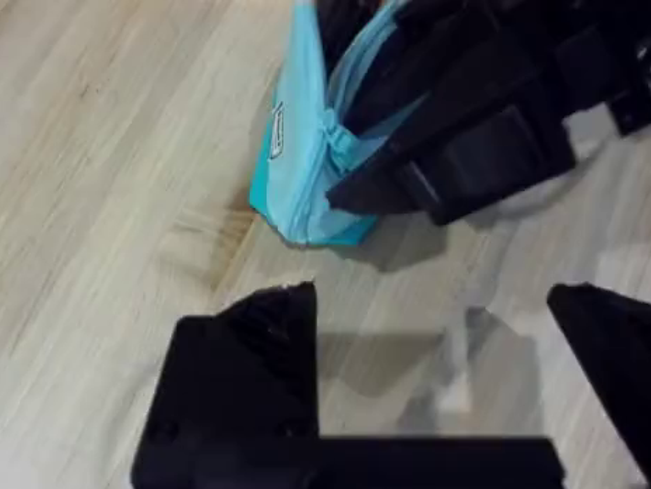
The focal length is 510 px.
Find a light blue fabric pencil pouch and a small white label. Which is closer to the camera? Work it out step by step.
Light blue fabric pencil pouch: at (312, 152), depth ≈ 25.1 cm
Small white label: at (277, 141), depth ≈ 29.2 cm
Compare the depths: 25.1 < 29.2
Closer to the camera: light blue fabric pencil pouch
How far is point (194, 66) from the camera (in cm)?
35.4
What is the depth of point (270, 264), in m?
0.325
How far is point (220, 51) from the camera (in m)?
0.357
